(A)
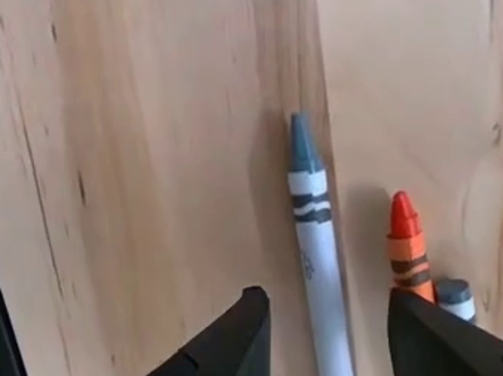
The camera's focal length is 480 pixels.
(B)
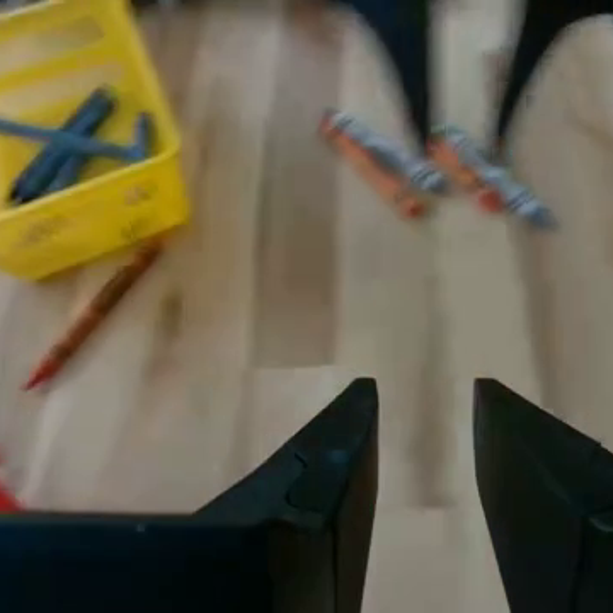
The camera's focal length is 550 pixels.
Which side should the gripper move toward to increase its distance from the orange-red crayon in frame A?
Left.
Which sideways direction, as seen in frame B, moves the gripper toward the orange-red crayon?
Left.
